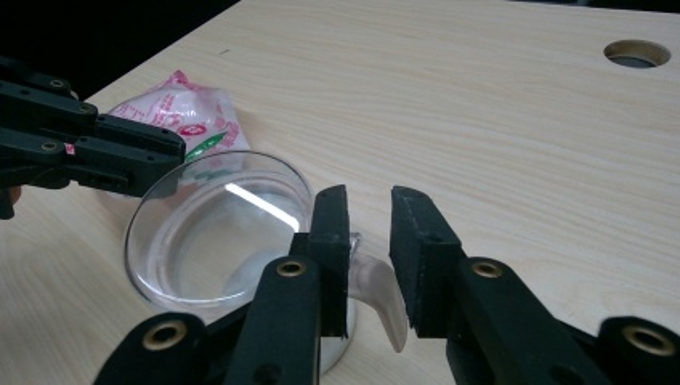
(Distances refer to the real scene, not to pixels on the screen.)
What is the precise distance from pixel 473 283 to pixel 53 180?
0.565 ft

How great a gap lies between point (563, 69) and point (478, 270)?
1.113 ft

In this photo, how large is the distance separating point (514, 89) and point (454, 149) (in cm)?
9.6

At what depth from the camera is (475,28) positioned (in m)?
0.398

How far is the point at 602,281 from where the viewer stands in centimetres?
19.9

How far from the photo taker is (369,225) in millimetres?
251

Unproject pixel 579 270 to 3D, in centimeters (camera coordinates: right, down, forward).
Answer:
(14.3, 4.6, 20.5)

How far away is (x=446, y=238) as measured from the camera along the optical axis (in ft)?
0.246

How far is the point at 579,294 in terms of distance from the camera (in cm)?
19.7

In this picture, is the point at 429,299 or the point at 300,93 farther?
the point at 300,93

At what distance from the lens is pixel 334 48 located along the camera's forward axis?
42.2 cm

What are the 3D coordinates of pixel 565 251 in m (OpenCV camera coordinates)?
(0.140, 0.037, 0.214)

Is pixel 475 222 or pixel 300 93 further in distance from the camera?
pixel 300 93

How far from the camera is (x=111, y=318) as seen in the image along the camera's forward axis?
0.239 m

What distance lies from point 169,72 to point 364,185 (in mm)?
343

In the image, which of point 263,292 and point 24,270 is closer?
point 263,292

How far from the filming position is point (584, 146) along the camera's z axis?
0.263m
